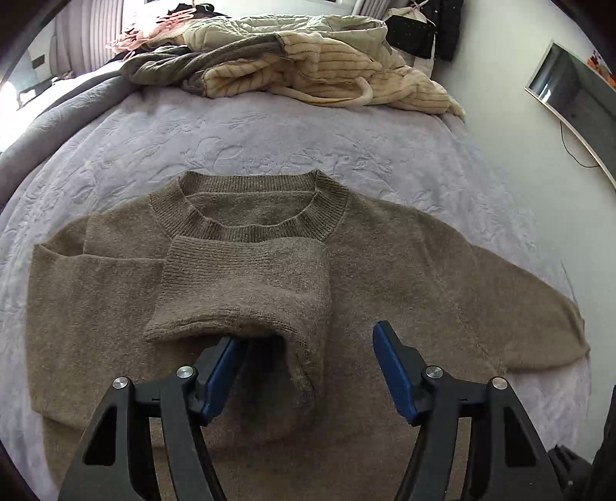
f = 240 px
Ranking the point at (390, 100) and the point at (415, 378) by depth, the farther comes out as the point at (390, 100).
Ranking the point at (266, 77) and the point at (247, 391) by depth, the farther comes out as the point at (266, 77).
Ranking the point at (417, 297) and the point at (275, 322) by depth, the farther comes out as the point at (417, 297).
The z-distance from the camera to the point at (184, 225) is 170mm.
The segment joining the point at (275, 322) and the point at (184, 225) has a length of 120mm.
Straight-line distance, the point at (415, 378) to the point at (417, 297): 120mm.
